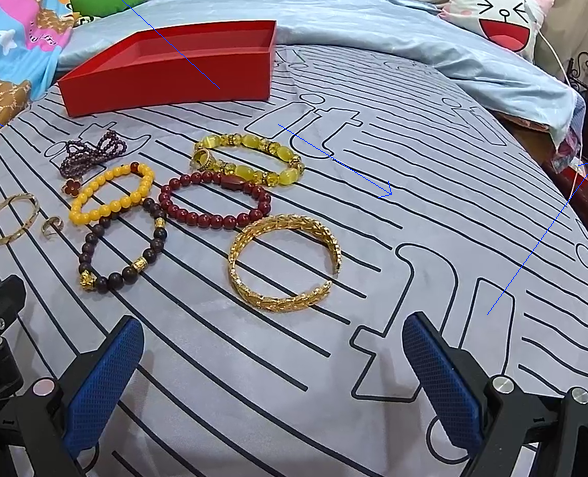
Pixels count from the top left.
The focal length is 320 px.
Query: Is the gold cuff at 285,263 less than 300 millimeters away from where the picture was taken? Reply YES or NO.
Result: YES
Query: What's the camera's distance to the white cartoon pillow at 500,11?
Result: 714 millimeters
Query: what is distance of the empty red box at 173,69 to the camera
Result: 265 millimeters
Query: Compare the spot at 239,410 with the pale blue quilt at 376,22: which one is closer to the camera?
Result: the spot at 239,410
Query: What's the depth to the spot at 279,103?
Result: 297 millimeters
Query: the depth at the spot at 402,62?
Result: 454 millimeters
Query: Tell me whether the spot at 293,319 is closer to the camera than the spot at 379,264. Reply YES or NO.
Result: YES
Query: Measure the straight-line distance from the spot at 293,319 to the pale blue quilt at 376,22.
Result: 692 millimeters
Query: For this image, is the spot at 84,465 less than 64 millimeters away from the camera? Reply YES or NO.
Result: NO
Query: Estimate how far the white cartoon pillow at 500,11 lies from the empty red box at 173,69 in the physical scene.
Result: 1122 millimeters
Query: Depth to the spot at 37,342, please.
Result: 120 millimeters
